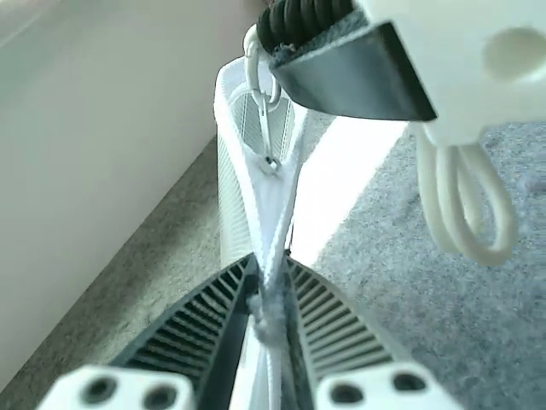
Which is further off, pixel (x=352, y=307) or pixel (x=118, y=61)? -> pixel (x=118, y=61)
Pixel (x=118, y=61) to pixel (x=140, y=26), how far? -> 57mm
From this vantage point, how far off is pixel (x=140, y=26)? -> 513mm
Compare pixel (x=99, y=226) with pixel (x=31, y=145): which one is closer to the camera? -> pixel (x=31, y=145)
